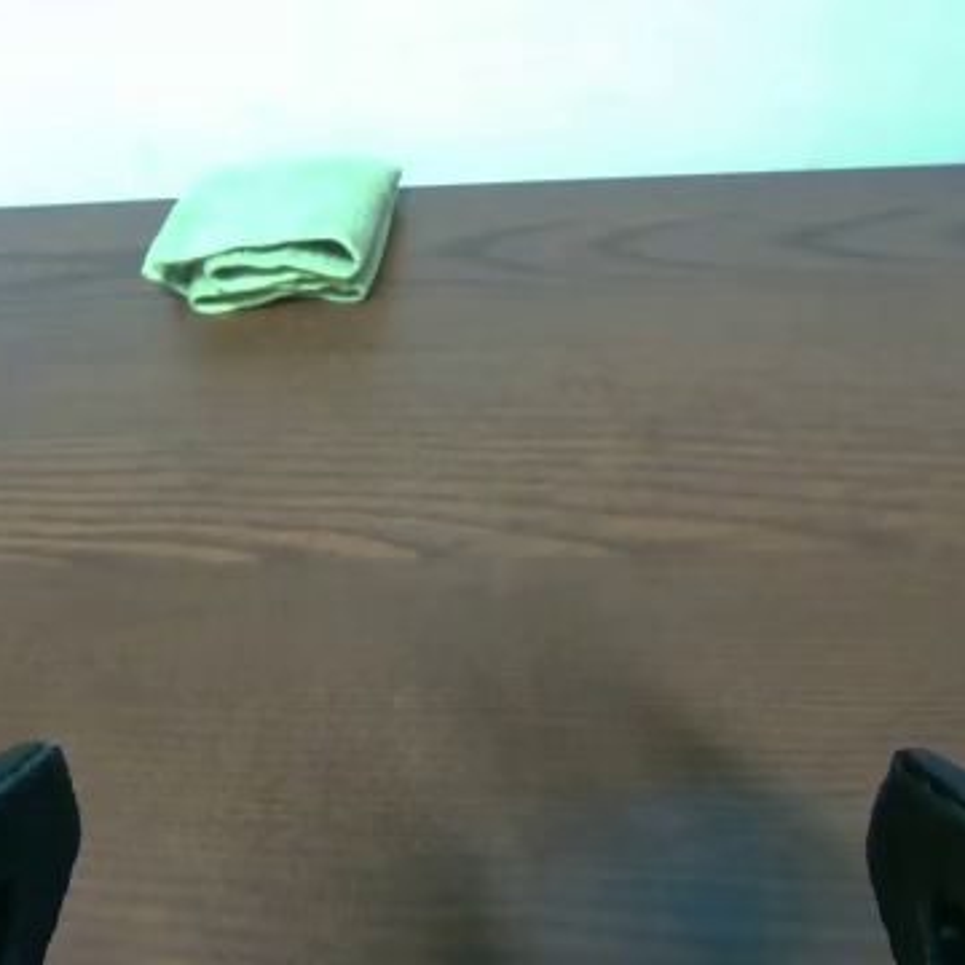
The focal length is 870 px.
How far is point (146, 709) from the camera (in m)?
0.28
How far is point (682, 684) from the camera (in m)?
0.28
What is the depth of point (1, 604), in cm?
32.4
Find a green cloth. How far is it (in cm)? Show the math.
Position in the image: (272, 237)
Edges: (152, 245), (387, 226)
Span in pixels = √((387 − 152)² + (245 − 226)²) = 236 px
Actual span ≈ 12.7 cm
Depth = focal length × actual span / span in pixels = 870 × 12.7 / 236 = 46.8 cm
